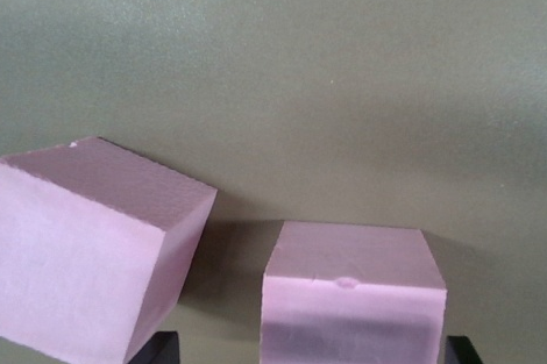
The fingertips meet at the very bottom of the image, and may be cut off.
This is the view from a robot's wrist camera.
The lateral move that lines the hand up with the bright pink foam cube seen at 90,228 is 0.07 m to the left.
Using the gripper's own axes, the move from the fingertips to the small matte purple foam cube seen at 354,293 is 0.01 m to the right, 0.03 m up and 0.01 m back.
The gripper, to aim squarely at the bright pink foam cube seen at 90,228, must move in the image up.
